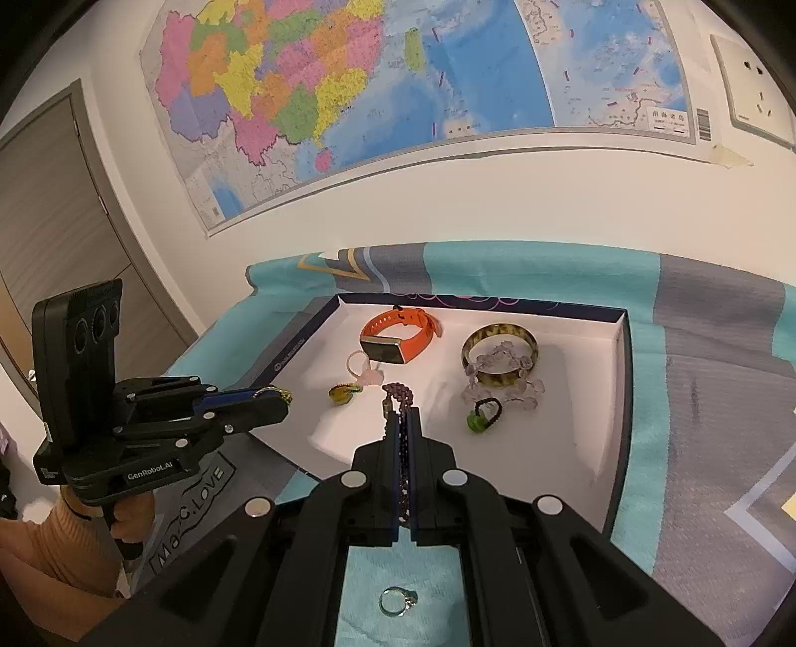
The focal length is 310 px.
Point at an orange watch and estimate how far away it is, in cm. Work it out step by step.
Location: (382, 349)
Edges: (369, 357), (425, 312)
Span in the image = √((425 − 369)² + (357 − 312)²) = 72 px
Real span ≈ 6.6 cm
Depth = focal length × real span ÷ span in the image = 310 × 6.6 ÷ 72 = 28.4 cm
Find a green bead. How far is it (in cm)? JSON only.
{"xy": [476, 421], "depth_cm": 18.8}
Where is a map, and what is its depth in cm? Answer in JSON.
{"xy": [272, 97], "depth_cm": 28.3}
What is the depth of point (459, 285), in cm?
33.4
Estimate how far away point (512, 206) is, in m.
0.263
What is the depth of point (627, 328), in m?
0.172
